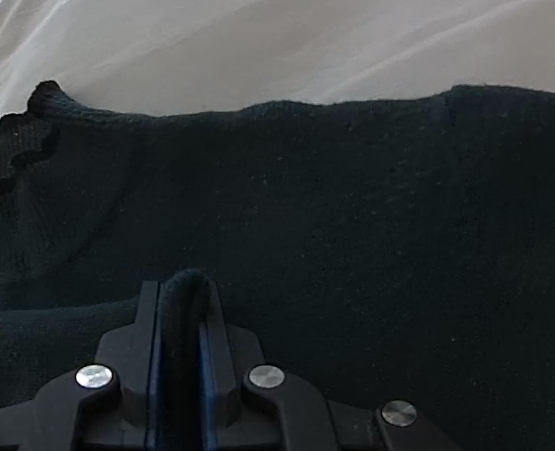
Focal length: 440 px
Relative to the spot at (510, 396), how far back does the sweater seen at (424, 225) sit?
Approximately 2.0 cm
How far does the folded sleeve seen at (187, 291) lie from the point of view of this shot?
Approximately 11.1 cm
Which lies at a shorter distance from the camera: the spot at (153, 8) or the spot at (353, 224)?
The spot at (353, 224)
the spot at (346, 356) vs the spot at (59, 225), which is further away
The spot at (59, 225)
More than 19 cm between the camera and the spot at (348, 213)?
No
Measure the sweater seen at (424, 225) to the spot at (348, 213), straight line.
Approximately 2.1 cm
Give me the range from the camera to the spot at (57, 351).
Approximately 12.9 cm
